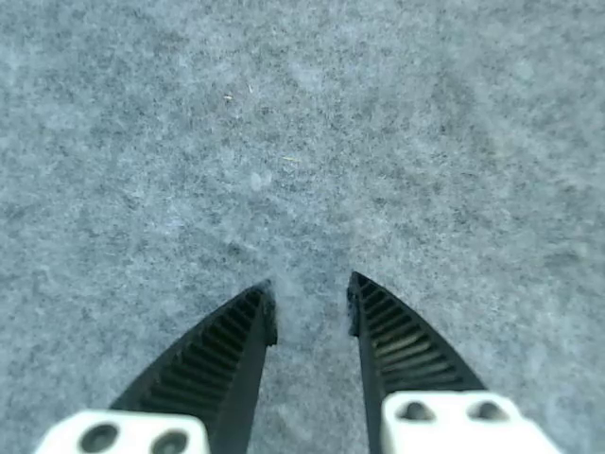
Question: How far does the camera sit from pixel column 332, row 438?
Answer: Roughly 128 millimetres

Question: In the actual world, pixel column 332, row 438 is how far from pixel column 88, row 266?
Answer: Roughly 91 millimetres

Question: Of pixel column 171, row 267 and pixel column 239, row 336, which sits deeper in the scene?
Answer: Pixel column 171, row 267

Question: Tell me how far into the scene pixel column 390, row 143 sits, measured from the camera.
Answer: Roughly 132 millimetres

